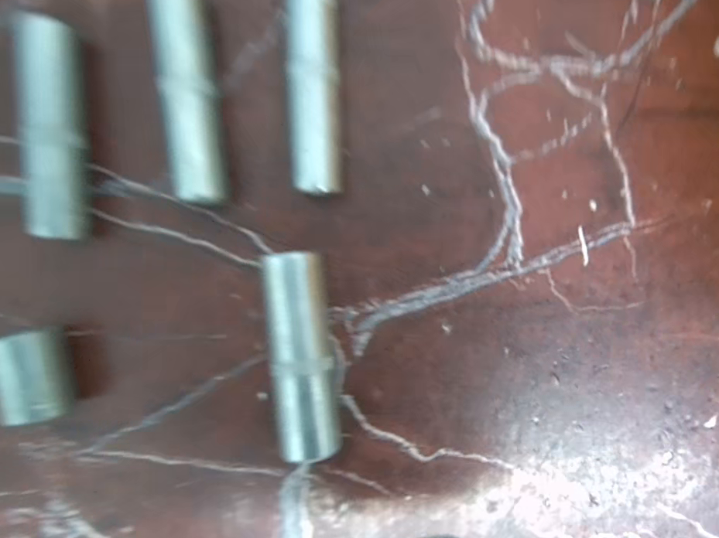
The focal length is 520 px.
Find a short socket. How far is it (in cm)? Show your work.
Pixel: (24, 358)
Edge pixels: (19, 333), (39, 421)
Apparent size = √((39 − 19)² + (421 − 333)²) = 90 px
Actual size ≈ 2.0 cm
Distance from the camera = focal length × actual size / apparent size = 520 × 2.0 / 90 = 11.6 cm
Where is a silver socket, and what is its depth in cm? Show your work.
Pixel: (303, 364)
Edge pixels: (293, 252), (310, 461)
Apparent size = √((310 − 293)² + (461 − 252)²) = 210 px
Actual size ≈ 4.8 cm
Distance from the camera = focal length × actual size / apparent size = 520 × 4.8 / 210 = 11.9 cm
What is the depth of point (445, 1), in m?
0.129
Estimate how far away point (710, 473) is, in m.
0.147
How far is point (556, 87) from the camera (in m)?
0.133
